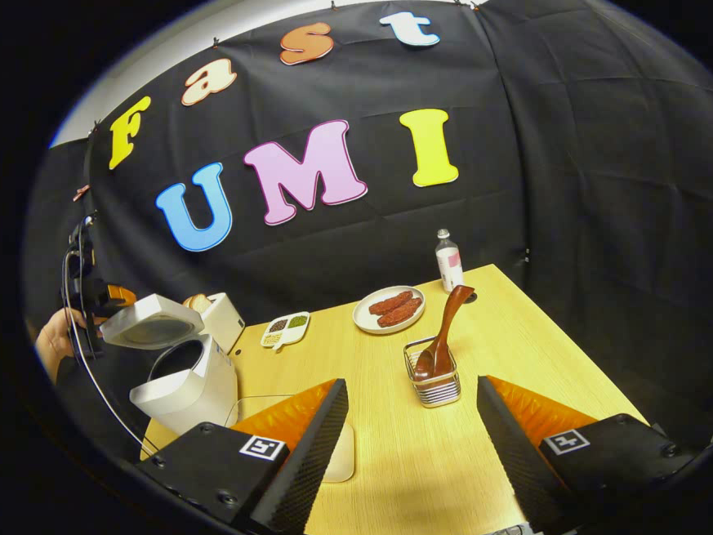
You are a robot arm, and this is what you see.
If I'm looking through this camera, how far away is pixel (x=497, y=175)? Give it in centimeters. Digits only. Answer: 78.2
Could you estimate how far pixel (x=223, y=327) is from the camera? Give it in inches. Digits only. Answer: 30.1
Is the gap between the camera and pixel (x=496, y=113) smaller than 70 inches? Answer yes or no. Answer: yes
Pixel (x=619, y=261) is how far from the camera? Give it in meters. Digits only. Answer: 0.470
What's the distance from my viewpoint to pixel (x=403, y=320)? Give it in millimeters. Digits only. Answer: 618
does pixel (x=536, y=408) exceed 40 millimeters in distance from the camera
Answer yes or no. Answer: yes
